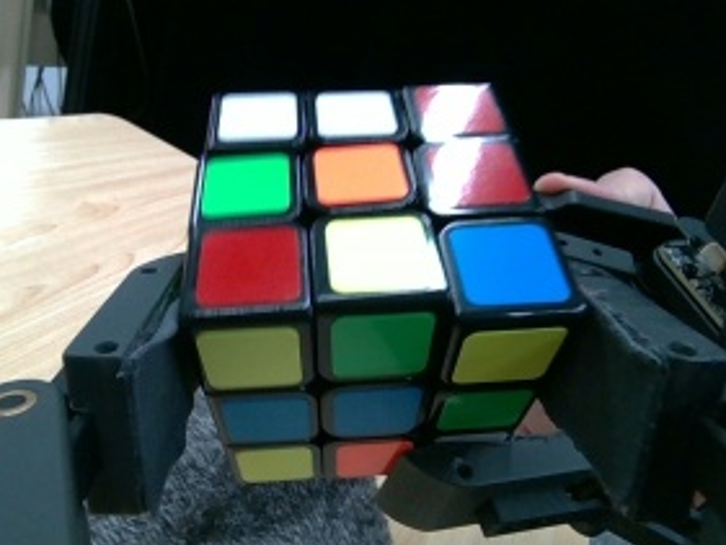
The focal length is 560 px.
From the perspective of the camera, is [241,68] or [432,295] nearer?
[432,295]

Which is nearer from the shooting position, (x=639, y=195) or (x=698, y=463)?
(x=698, y=463)

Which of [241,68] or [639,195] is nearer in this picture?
[639,195]

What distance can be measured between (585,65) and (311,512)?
41.30 inches

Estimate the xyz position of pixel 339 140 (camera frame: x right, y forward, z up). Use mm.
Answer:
(-4, 102, 24)

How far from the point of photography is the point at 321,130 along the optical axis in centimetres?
10.6

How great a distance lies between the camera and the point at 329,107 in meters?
0.114

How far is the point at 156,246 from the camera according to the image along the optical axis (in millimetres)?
427

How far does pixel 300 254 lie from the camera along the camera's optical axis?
0.085 metres

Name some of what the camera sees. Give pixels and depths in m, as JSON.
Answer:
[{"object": "cube", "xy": [381, 257], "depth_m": 0.085}]

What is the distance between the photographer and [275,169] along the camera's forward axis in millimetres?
98

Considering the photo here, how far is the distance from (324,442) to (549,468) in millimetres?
44

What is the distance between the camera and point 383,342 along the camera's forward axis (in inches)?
3.33

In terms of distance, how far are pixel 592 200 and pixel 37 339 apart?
0.282 meters

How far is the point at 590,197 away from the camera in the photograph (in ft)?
0.592

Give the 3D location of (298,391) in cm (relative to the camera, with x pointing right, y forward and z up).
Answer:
(-1.1, 9.1, -2.0)

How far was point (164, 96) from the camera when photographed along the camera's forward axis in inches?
55.95

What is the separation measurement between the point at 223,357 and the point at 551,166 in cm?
114.3
